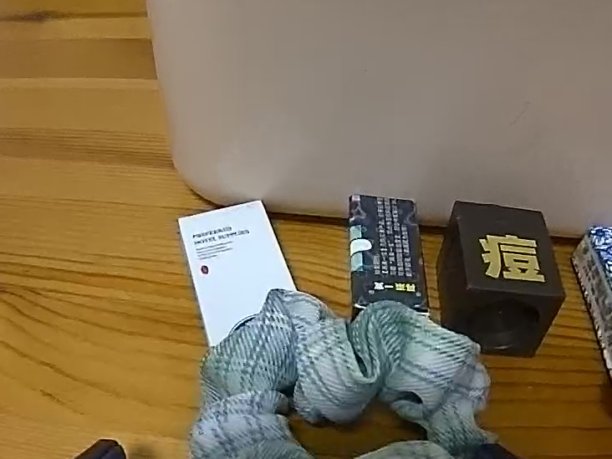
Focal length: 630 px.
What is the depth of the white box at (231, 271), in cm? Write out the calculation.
Physical size: about 3.0 cm
Opposite edges: (192, 282), (284, 258)
Size in the image = sqrt((284 - 192)^2 + (282 - 258)^2) = 95 px
Depth = focal length * physical size / size in the image = 630 * 3.0 / 95 = 19.9 cm
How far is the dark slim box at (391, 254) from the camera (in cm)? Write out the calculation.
Physical size: about 2.3 cm
Opposite edges: (350, 256), (421, 254)
Size in the image = sqrt((421 - 350)^2 + (256 - 254)^2) = 71 px
Depth = focal length * physical size / size in the image = 630 * 2.3 / 71 = 20.4 cm
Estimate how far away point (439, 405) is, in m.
0.146
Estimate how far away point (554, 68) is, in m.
0.166
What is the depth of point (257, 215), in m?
0.210
